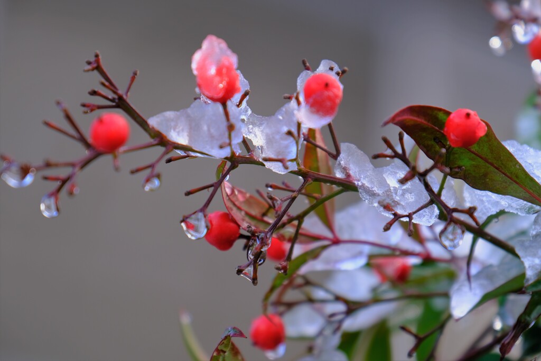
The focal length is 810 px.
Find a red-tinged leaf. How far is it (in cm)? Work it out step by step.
Location: (320, 167)
Endpoints: (311, 128), (329, 229)
Apparent size = √((329 − 311)² + (229 − 128)²) = 103 px
Physical size ≈ 2.1 cm
Distance = focal length × physical size ÷ apparent size = 810 × 2.1 ÷ 103 = 16.5 cm
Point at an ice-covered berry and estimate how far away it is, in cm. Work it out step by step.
Location: (216, 70)
Endpoints: (207, 36), (224, 102)
Apparent size = √((224 − 207)² + (102 − 36)²) = 68 px
Physical size ≈ 1.1 cm
Distance = focal length × physical size ÷ apparent size = 810 × 1.1 ÷ 68 = 13.1 cm
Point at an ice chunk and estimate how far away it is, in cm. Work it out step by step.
Location: (385, 185)
Endpoints: (339, 157), (436, 217)
Apparent size = √((436 − 339)² + (217 − 157)²) = 114 px
Physical size ≈ 2.0 cm
Distance = focal length × physical size ÷ apparent size = 810 × 2.0 ÷ 114 = 14.2 cm
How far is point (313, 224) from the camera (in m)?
0.184
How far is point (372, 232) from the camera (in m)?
0.187
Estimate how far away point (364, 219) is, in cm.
18.8
